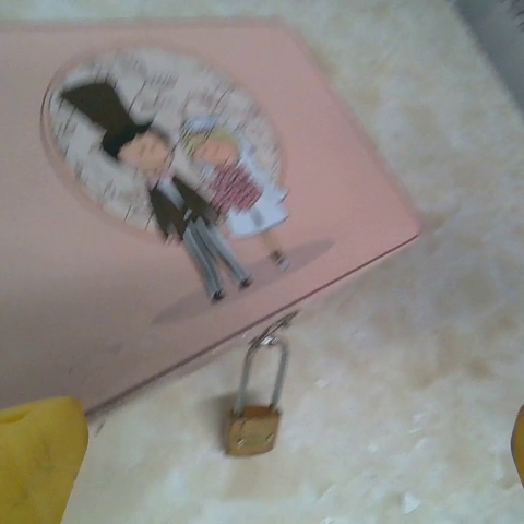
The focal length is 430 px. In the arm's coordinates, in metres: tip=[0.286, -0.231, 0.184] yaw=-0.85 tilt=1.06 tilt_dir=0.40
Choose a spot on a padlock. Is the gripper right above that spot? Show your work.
Padlock: at (252, 428)
Going straight down, the gripper lands at: (143, 472)
Gap right in the picture ≈ 0.050 m
Gap up in the picture ≈ 0.023 m
Picture right, in the arm's axes = (cos(yaw), sin(yaw)) = (cos(-0.85), sin(-0.85)) = (0.660, -0.751)
Picture up, in the arm's axes = (-sin(yaw), cos(yaw)) = (0.751, 0.660)
Move = gap right · picture right + gap up · picture up = 0.050 · (0.660, -0.751) + 0.023 · (0.751, 0.660) = (0.050, -0.022) m
Goal = tip + move = (0.286, -0.231) + (0.050, -0.022) = (0.336, -0.253) m
Distance to move = √(0.050² + (-0.022)²) = 0.055 m
Lined up (within 0.02 m)? 0.055 ≥ 0.02, so no
